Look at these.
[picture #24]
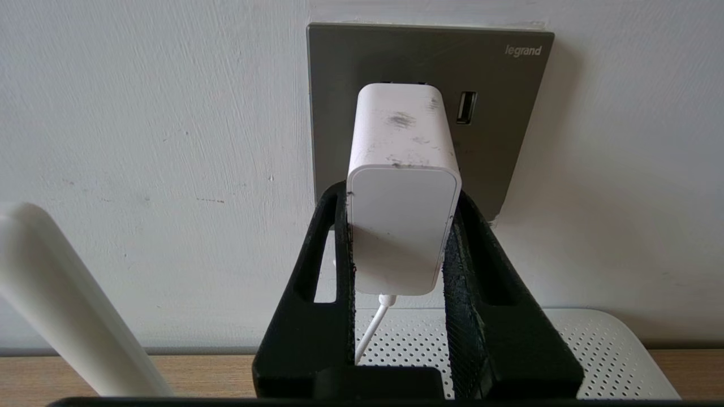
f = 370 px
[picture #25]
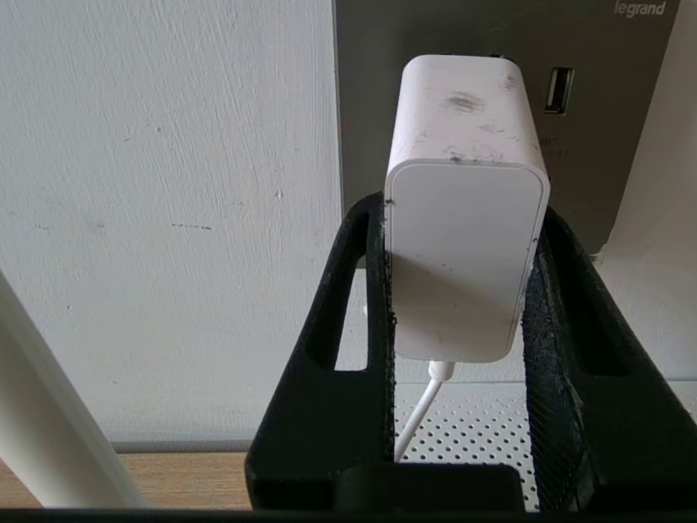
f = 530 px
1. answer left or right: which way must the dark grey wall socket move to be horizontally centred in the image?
left
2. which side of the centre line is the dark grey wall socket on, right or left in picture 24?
right
